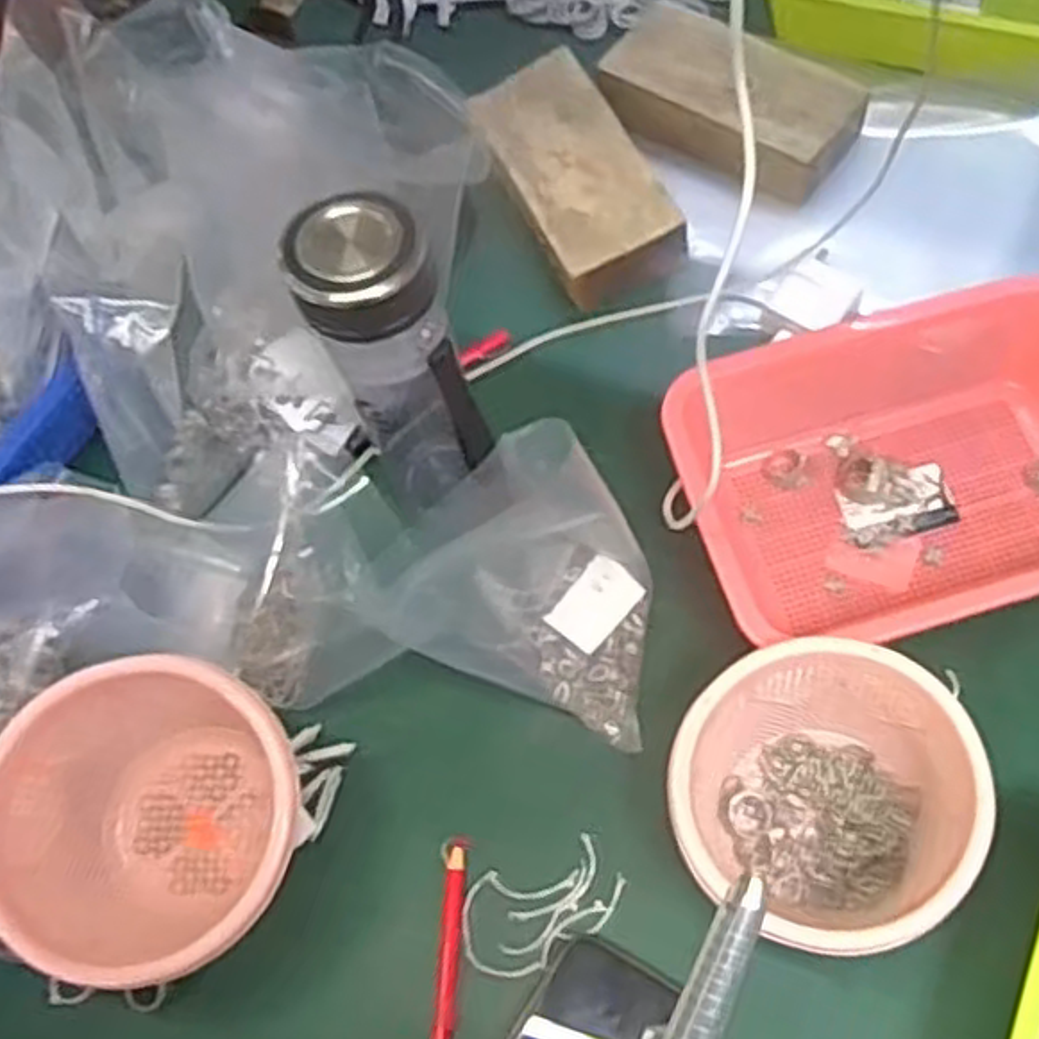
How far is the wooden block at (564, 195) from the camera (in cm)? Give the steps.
Opposite edges: (521, 68), (640, 284)
True size: about 17.2 cm
Size in the image = sqrt((640 - 521)^2 + (284 - 68)^2) = 247 px
Focal length: about 1090 px
Distance = focal length * true size / size in the image = 1090 * 17.2 / 247 = 75.9 cm
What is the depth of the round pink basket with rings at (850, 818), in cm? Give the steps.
Opposite edges: (665, 797), (997, 797)
True size: about 17.0 cm
Size in the image = 997 - 665 = 332 px
Distance = focal length * true size / size in the image = 1090 * 17.0 / 332 = 55.8 cm
